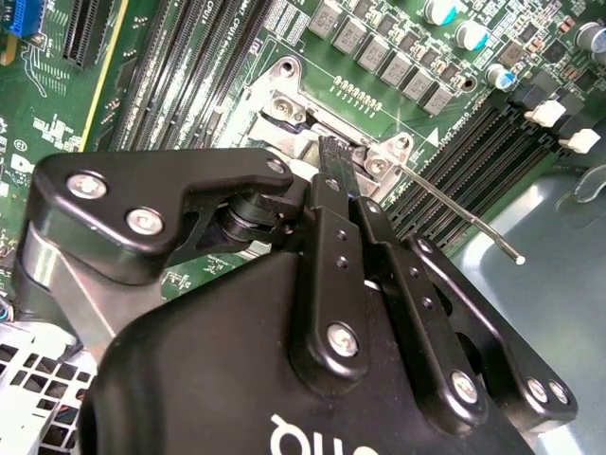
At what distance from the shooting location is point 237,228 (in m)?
0.12

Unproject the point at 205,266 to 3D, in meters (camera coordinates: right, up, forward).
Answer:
(-0.051, -0.022, 0.203)

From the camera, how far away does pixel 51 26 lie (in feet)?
0.45

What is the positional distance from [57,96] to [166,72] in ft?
0.16

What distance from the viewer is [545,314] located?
14.6 cm

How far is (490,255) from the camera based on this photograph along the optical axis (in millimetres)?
183

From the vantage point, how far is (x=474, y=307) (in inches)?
4.30

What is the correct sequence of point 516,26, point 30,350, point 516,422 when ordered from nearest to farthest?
point 516,422, point 516,26, point 30,350

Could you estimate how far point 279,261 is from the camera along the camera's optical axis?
8.9 centimetres

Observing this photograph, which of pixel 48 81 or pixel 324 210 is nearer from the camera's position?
pixel 324 210

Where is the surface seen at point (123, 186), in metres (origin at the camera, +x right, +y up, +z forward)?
(-0.036, 0.008, 0.077)

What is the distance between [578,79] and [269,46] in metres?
0.12

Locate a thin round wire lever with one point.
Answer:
[454, 210]

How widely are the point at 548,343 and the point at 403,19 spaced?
0.429 feet

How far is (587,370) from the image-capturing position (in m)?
0.12

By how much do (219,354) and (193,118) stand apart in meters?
0.12

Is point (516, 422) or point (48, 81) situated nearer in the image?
point (516, 422)

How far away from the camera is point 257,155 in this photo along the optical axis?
11.8 centimetres
